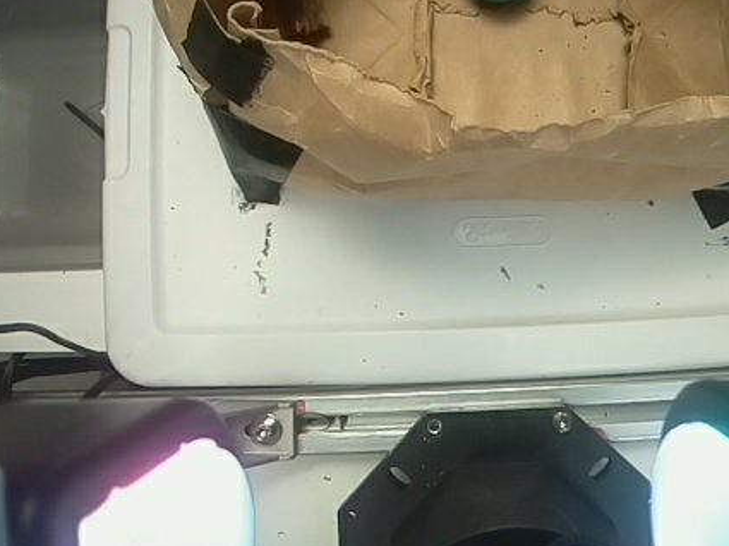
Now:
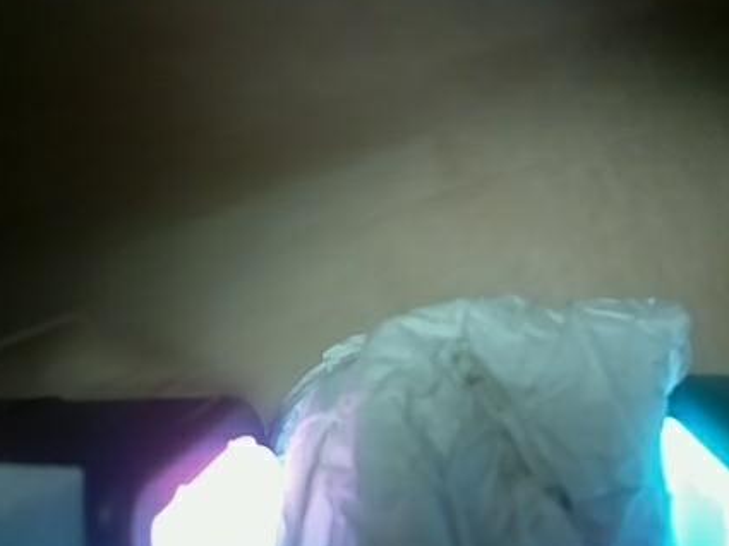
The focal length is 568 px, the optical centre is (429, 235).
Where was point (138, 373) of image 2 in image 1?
out of view
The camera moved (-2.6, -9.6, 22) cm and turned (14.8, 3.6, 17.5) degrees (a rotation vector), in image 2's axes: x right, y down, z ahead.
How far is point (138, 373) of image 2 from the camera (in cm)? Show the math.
Match in image 1: out of view, so can't triangulate
Depth ≈ 9.6 cm
